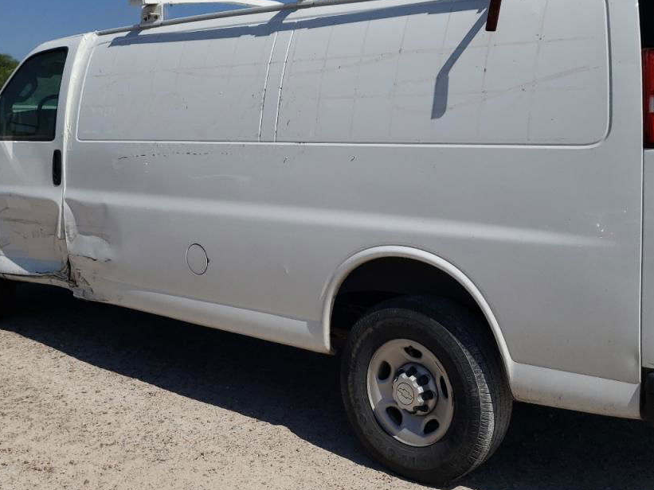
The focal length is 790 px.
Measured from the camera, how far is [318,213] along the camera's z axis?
4.03 m

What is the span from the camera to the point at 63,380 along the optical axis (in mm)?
5364

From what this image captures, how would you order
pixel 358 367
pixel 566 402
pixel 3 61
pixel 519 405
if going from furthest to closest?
pixel 3 61
pixel 519 405
pixel 358 367
pixel 566 402

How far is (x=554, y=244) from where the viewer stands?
322 centimetres

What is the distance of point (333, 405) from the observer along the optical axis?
16.0ft

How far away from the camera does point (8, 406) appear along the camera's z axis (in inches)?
192

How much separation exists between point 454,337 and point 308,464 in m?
1.09

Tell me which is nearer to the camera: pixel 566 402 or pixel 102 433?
pixel 566 402

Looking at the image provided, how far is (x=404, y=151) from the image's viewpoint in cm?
367

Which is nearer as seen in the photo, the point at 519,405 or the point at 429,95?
the point at 429,95

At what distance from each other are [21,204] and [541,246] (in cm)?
417

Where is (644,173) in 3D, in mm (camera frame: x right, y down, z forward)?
(1222, -274, 2969)

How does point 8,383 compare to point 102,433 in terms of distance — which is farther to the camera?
point 8,383

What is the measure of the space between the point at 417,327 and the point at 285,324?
0.92 m

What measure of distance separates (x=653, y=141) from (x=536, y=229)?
59 cm

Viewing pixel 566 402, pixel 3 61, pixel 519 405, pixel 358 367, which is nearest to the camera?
pixel 566 402

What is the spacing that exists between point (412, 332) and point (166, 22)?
9.15ft

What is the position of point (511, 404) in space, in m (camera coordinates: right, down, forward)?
(0.85, 0.74, 3.65)

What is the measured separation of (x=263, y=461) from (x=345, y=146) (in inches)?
65.4

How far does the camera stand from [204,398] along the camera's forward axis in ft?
16.4

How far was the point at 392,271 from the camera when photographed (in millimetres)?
3921

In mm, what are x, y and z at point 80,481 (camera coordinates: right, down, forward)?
(-1177, 1128, 3896)

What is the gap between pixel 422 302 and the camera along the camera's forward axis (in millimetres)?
3696
